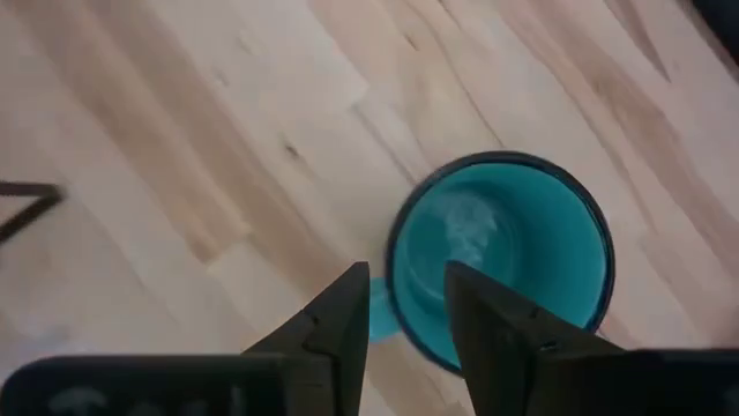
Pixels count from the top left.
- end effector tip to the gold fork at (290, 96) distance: Not in the image
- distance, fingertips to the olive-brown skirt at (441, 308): No olive-brown skirt in this image
- teal-green mug (x, y): (495, 266)
